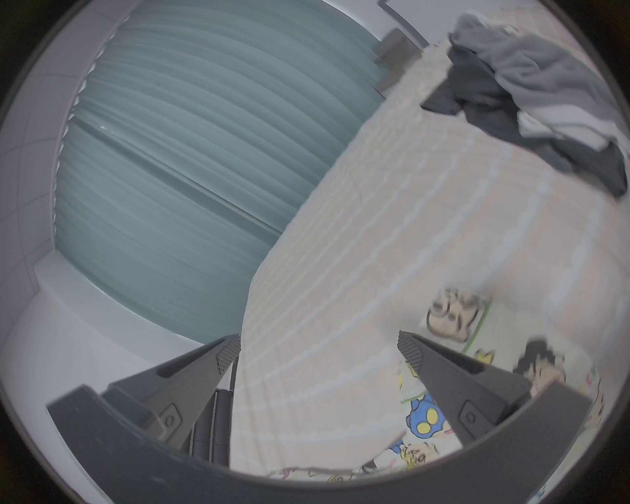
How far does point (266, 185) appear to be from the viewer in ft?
3.511

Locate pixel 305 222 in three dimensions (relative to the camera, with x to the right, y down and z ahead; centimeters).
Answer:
(-3.8, -12.4, 71.7)

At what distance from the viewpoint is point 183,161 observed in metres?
0.861

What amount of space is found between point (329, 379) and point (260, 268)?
87.9 cm

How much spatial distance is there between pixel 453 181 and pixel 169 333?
8.040ft

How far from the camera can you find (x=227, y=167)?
37.76 inches

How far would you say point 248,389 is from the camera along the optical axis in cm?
42.0

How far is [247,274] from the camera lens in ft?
4.407

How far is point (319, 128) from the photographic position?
3.168 feet

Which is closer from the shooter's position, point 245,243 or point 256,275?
point 256,275

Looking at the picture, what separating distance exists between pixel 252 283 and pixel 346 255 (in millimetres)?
793

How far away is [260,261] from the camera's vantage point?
1310mm

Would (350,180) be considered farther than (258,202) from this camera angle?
No

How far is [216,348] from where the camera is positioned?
6.7cm

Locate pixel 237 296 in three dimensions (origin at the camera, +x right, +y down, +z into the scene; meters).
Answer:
(-0.705, 0.398, 1.431)

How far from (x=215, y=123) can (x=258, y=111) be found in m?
0.286

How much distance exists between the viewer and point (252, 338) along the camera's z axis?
0.591m

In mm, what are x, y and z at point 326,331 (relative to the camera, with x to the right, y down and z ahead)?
(22, 150, 301)

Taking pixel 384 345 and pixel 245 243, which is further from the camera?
pixel 245 243

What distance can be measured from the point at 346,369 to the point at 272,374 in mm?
248

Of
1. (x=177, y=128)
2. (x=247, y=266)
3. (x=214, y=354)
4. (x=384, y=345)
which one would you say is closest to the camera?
(x=214, y=354)

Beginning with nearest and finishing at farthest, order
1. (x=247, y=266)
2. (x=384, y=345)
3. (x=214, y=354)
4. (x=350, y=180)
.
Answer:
(x=214, y=354) → (x=384, y=345) → (x=350, y=180) → (x=247, y=266)

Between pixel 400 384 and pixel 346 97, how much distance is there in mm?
1418
